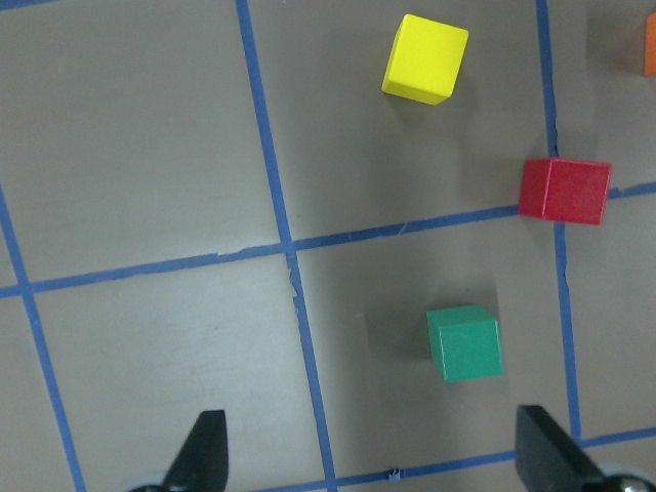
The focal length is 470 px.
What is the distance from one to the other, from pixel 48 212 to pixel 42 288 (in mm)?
76

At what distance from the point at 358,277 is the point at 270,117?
17.4cm

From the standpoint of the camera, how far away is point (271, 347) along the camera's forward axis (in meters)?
0.48

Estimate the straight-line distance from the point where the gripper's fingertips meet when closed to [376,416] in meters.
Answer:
0.35

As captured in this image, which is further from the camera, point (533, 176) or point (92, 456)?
point (92, 456)

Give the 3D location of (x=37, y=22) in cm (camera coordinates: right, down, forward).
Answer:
(-26.8, -20.3, 42.8)

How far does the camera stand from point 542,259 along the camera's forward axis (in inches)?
18.30

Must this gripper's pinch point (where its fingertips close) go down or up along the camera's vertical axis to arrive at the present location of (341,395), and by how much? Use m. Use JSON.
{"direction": "down", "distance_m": 0.095}

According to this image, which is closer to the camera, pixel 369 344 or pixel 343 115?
pixel 343 115

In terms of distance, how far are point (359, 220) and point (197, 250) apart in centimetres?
16.0

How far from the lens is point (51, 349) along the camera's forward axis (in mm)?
475

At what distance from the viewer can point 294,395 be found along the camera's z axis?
0.48 m

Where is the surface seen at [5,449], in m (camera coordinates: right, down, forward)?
(-0.341, 0.213, 0.491)

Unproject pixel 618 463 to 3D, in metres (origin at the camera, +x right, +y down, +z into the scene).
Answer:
(0.303, 0.232, 0.499)

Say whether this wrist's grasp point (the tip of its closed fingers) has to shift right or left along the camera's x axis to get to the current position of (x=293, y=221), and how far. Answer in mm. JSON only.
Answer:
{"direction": "left", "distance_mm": 49}

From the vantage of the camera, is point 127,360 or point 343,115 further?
point 127,360

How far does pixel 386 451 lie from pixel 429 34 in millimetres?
403

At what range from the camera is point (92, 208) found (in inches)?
17.87

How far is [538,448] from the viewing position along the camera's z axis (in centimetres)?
12.8

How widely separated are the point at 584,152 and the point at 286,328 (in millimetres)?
334

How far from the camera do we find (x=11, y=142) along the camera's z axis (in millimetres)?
444

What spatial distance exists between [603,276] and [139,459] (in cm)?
50.7

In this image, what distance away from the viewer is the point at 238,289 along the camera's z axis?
46.7 cm

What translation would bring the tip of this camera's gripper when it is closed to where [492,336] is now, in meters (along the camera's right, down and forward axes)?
(0.131, 0.023, 0.262)

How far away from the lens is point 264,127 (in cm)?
44.4
